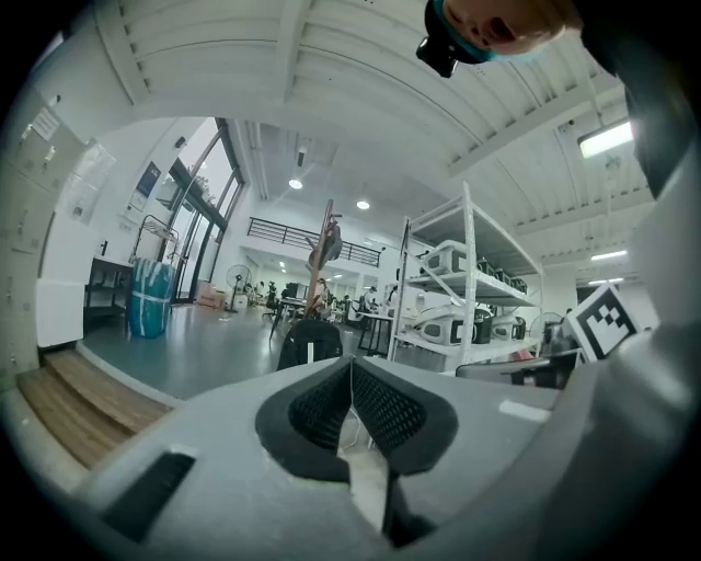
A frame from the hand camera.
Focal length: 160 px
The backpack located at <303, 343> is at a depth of 0.6 metres.
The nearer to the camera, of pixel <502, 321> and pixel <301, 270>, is pixel <502, 321>.
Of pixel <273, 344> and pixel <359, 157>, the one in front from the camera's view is pixel <273, 344>.
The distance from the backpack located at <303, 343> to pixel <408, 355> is 3.3 metres.
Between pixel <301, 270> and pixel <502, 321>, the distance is 6.4 metres.
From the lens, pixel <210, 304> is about 3.7 metres away.
